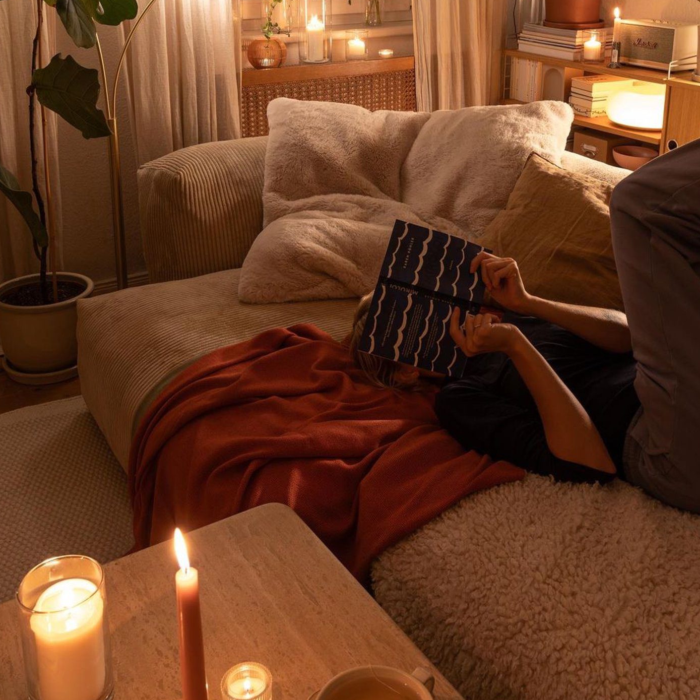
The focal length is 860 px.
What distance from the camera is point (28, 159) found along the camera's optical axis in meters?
2.74

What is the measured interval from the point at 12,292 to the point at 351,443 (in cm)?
161

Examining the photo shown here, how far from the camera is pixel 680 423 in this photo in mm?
1283

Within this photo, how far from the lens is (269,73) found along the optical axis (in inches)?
122

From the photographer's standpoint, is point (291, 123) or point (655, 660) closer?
point (655, 660)

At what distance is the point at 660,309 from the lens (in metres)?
1.32

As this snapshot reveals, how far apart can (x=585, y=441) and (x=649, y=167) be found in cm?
44

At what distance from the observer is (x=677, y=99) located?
287 cm

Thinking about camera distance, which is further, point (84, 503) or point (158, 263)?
point (158, 263)

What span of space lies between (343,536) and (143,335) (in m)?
0.84

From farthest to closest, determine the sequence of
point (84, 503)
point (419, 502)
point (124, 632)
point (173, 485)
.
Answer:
point (84, 503)
point (173, 485)
point (419, 502)
point (124, 632)

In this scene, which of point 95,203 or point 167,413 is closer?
point 167,413

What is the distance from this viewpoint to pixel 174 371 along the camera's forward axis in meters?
1.87

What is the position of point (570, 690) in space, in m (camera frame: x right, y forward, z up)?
(0.26, 1.04, -0.41)

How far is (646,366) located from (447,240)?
0.43 m

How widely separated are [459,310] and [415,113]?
3.87 ft

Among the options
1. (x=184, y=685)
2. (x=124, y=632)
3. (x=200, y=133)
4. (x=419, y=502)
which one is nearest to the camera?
(x=184, y=685)

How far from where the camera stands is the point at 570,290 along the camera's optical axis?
1.91 meters

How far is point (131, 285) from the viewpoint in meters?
3.16

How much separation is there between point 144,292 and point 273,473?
0.91m

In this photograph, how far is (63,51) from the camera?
9.17 feet

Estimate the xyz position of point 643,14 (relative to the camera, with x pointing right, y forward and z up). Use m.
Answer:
(1.15, 3.36, 1.31)

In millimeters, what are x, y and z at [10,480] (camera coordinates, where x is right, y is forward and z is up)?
(-841, 2153, -323)
